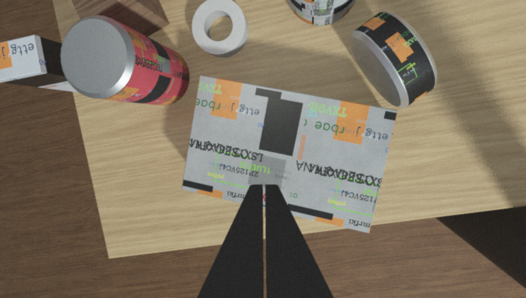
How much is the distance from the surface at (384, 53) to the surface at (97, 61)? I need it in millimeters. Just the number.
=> 229
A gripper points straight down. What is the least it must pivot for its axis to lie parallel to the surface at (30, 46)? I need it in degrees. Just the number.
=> 90
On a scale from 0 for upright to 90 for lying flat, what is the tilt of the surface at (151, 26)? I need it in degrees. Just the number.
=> 0
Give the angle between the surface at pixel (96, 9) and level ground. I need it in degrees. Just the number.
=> 1
